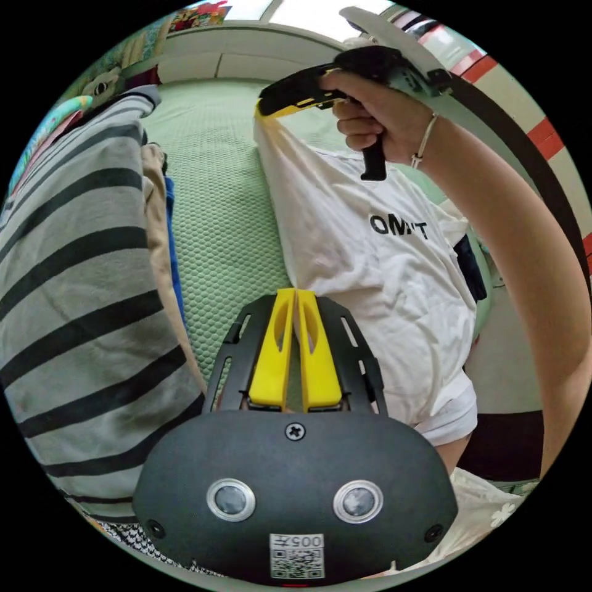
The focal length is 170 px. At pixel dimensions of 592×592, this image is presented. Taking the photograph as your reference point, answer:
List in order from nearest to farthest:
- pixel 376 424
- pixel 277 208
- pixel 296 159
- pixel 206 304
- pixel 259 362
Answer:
pixel 376 424, pixel 259 362, pixel 206 304, pixel 277 208, pixel 296 159

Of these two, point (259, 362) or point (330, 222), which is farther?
point (330, 222)

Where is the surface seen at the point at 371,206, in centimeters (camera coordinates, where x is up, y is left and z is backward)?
(20.0, -15.5, -31.7)

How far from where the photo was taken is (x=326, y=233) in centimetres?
25.6

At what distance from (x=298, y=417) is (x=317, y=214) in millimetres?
276

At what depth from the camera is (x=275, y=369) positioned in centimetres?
7.3

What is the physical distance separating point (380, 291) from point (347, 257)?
79 millimetres

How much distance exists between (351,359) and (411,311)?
276 mm

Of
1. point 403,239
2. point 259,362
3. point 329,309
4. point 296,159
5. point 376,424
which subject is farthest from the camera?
point 403,239

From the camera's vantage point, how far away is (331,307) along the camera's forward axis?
0.353ft

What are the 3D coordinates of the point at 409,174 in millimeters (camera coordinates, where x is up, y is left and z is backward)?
(518, -454, -509)

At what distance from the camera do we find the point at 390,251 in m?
0.299

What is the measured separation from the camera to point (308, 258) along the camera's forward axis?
0.766 ft

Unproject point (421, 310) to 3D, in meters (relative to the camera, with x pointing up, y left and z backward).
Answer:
(-0.018, -0.244, -0.293)

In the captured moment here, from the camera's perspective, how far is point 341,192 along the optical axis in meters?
0.294

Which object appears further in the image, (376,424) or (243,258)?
(243,258)

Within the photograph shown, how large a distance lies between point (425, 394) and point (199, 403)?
0.377 meters

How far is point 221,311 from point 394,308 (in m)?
0.266

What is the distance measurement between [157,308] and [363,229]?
1.058ft

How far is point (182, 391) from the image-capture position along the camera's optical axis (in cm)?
9.4

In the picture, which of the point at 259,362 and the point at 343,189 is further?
the point at 343,189

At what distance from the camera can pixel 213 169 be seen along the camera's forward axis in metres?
0.215

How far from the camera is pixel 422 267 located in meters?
0.321
